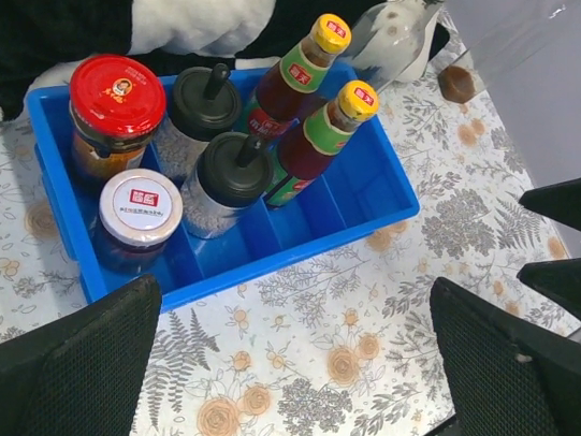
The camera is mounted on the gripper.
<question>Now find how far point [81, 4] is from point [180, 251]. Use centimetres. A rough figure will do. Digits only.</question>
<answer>22</answer>
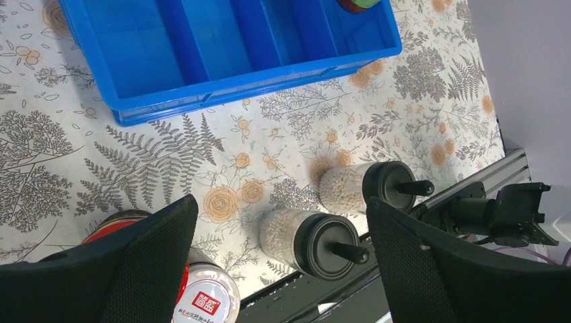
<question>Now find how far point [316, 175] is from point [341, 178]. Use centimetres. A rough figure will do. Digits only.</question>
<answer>5</answer>
